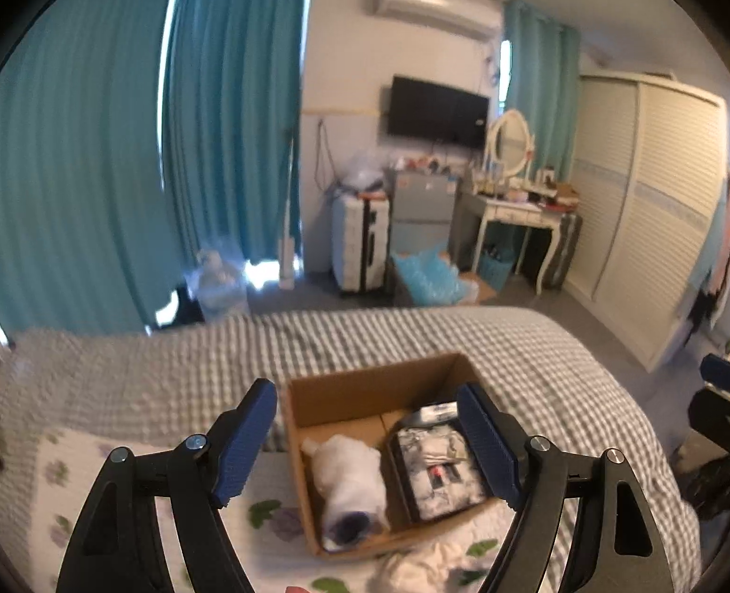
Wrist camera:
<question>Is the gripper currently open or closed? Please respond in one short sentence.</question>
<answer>The gripper is open.</answer>
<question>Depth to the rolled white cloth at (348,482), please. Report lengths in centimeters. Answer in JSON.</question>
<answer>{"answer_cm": 22.8}</answer>
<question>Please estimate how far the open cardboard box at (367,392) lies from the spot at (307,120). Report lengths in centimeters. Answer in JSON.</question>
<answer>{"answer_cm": 180.1}</answer>
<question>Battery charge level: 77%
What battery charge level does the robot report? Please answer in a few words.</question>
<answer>77% battery charge</answer>
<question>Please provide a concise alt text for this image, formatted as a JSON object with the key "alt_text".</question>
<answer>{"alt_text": "A robotic gripper positioned over a bed in a furnished bedroom with teal curtains."}</answer>
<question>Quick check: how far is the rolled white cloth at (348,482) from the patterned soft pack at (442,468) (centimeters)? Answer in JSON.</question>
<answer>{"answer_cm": 10.0}</answer>
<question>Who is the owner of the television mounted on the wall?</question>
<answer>Cannot be determined from the photo.</answer>
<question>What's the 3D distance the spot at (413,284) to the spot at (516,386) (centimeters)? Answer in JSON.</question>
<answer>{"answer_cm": 102.8}</answer>
